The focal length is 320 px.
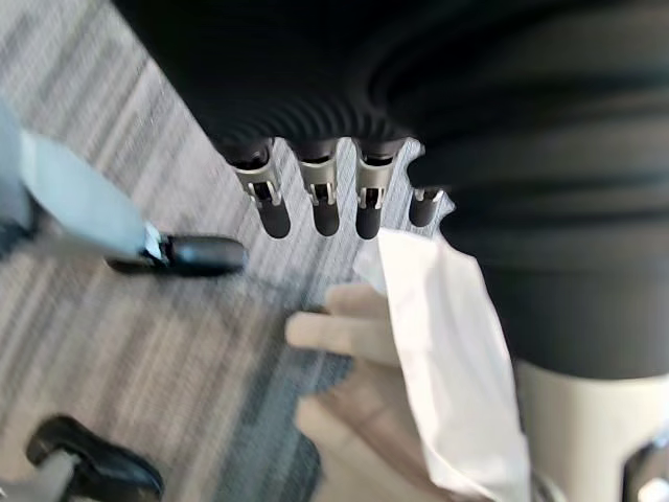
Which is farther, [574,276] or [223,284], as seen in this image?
[223,284]

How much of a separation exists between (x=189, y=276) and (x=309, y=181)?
44.3 centimetres

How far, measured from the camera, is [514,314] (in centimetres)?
7.1

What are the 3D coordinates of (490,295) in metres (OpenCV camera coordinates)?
(0.035, 0.008, 0.074)

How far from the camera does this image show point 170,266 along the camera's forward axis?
497 millimetres

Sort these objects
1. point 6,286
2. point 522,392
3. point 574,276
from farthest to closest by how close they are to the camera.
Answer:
1. point 6,286
2. point 522,392
3. point 574,276

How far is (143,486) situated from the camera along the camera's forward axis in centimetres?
46.2

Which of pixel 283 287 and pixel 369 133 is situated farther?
pixel 283 287

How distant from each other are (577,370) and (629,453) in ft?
0.08

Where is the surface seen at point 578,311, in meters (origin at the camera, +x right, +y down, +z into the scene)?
(0.045, 0.010, 0.061)

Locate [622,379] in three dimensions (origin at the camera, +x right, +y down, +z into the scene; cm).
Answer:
(5.6, 2.4, 6.3)

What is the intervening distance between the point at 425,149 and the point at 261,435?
23.45 inches

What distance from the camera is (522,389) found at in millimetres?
81

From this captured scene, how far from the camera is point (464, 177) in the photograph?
0.200 ft

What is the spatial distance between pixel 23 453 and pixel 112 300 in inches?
10.31

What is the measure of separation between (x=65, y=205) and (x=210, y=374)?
375mm

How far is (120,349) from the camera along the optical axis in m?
0.51

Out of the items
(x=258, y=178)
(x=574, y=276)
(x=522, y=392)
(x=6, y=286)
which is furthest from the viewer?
(x=6, y=286)

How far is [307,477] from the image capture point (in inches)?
21.66

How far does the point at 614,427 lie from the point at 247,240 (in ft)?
1.79

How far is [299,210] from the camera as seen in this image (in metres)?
0.58

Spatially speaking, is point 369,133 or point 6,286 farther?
point 6,286

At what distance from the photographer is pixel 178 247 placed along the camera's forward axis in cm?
49.2
